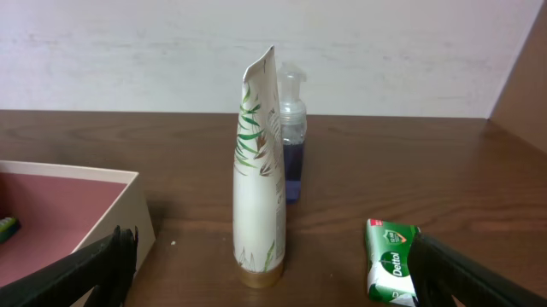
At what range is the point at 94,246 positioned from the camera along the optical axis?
0.08m

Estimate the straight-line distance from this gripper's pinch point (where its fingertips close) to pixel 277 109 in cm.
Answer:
12.2

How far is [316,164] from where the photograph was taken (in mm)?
453

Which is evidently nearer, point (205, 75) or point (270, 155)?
point (270, 155)

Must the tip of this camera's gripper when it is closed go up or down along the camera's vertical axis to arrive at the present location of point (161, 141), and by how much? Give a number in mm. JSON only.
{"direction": "up", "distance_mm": 53}

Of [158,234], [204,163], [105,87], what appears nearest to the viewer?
[158,234]

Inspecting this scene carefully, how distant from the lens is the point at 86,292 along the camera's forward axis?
7.3cm

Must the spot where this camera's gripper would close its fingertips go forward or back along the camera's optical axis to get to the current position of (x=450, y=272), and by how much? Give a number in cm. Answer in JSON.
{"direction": "back", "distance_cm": 2.2}

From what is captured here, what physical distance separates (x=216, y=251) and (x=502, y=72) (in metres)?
0.69

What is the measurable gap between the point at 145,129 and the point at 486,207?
1.868 feet

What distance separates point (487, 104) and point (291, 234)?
0.60 m

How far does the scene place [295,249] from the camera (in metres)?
0.30

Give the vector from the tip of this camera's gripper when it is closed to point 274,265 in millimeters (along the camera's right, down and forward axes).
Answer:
(4, 68, 156)

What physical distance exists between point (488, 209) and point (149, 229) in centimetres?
43.0

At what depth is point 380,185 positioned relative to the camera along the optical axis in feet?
1.34

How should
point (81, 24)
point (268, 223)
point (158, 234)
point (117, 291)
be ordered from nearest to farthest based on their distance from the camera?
point (117, 291) → point (268, 223) → point (158, 234) → point (81, 24)

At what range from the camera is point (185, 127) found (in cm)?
54.4

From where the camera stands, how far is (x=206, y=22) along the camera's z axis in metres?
0.51

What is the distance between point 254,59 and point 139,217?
0.39 m

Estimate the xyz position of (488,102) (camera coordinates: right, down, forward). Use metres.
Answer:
(0.494, -0.113, 0.624)

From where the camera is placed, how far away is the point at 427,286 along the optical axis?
0.275 feet

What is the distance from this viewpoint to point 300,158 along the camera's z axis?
1.112 ft

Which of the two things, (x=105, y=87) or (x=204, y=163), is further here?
(x=105, y=87)

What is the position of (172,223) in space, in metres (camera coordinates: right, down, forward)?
(-0.118, 0.084, 0.330)

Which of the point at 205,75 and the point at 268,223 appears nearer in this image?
the point at 268,223

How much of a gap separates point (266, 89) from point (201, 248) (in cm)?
20.3

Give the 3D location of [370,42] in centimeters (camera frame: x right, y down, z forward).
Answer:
(19.6, -21.8, 54.5)
